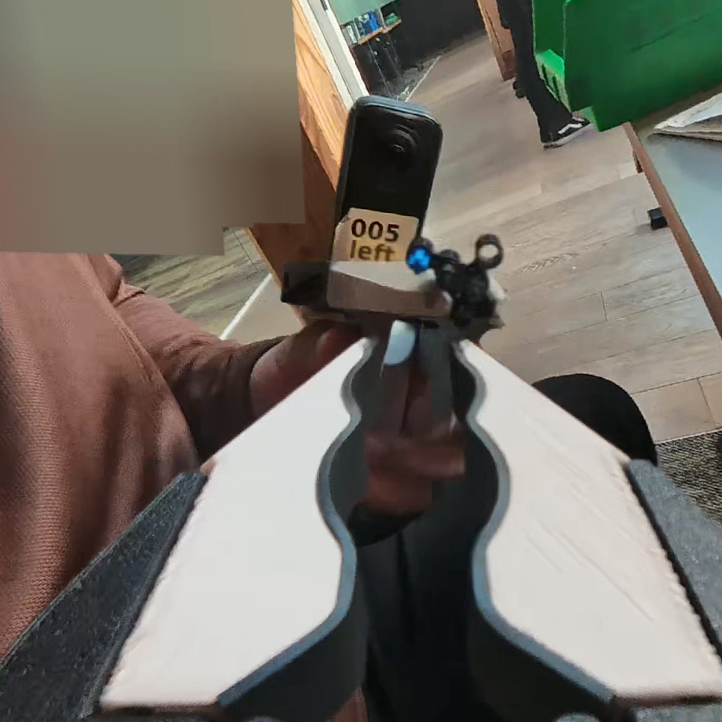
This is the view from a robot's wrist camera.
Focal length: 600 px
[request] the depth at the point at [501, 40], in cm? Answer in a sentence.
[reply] Relative to the camera, the point at [501, 40] sits at a depth of 457.9cm.
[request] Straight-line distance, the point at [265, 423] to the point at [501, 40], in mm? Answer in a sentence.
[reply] Measured in 3D, the distance from the point at [265, 423] to the point at [501, 40] is 5169mm.
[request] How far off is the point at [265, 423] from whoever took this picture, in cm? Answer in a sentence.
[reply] The camera is separated from the point at [265, 423] by 10.7cm.
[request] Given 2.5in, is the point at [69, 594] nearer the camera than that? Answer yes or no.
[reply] No
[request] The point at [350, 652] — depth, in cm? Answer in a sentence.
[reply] The camera sees the point at [350, 652] at a depth of 7.0cm.
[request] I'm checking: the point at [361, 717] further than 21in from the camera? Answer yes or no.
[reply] No
